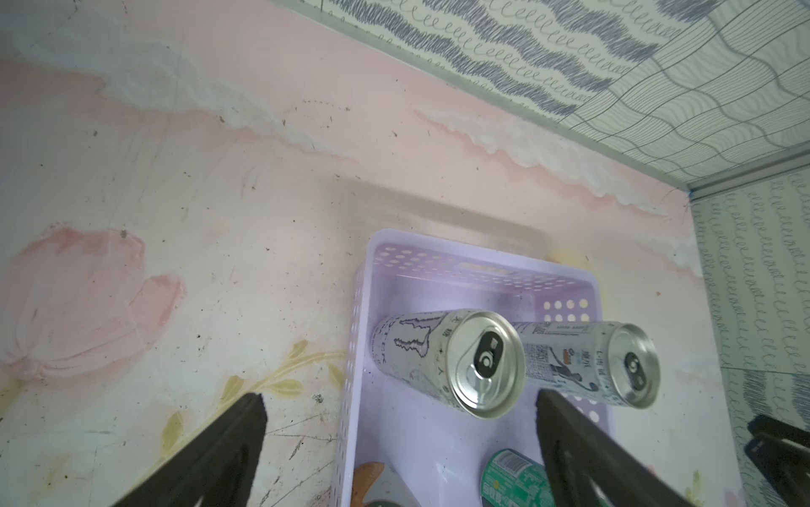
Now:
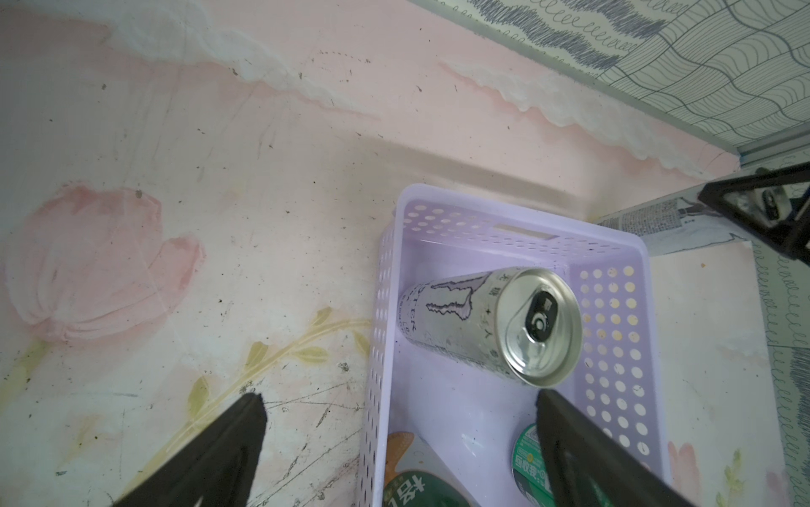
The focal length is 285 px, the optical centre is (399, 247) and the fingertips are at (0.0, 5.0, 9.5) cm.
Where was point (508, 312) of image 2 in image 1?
[458, 351]
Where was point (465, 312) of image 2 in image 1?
[423, 350]
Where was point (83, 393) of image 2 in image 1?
[55, 432]
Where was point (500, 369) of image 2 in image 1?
[452, 403]
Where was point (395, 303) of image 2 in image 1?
[364, 338]
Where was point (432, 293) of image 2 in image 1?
[400, 328]
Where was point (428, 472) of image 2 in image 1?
[395, 502]
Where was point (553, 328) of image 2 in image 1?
[498, 364]
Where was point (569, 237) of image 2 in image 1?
[529, 273]
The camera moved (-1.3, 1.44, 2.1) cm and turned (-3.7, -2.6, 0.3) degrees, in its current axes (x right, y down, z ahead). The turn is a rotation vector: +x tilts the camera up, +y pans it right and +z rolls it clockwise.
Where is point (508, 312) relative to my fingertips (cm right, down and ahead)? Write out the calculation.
Same point in image 1: (458, 351)
Lens distortion: small
Corrected for the turn = (458, 351) rotated by (3.7, 2.6, -0.3) degrees = (471, 331)
Disparity in x = 471 - 508 = -37 px
Pixels from centre = 471 - 399 = 72 px
Depth = (focal length × move right - pixels from centre × move ahead) / disparity = (285 × (-1.3) - 72 × 2.1) / (-37) = (-370.5 - 151.2) / (-37) = -521.7 / (-37) = 14.1 cm
Right of the camera ≈ 5.4 cm
Down from the camera ≈ 3.0 cm
From the fingertips = (right, down, depth) - fingertips = (5.4, 3.0, 14.1) - (0.0, 5.0, 9.5) = (5.4, -2.0, 4.6) cm
Between the fingers? no
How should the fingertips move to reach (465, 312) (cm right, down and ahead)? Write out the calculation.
Same point in image 1: (423, 350)
Lens distortion: small
Corrected for the turn = (423, 350) rotated by (3.7, 2.6, -0.3) degrees = (436, 330)
Disparity in x = 436 - 465 = -29 px
Pixels from centre = 436 - 399 = 37 px
Depth = (focal length × move right - pixels from centre × move ahead) / disparity = (285 × (-1.3) - 37 × 2.1) / (-29) = (-370.5 - 77.7) / (-29) = -448.2 / (-29) = 15.5 cm
Right of the camera ≈ 3.6 cm
Down from the camera ≈ 3.3 cm
From the fingertips = (right, down, depth) - fingertips = (3.6, 3.3, 15.5) - (0.0, 5.0, 9.5) = (3.6, -1.7, 6.0) cm
Between the fingers? no
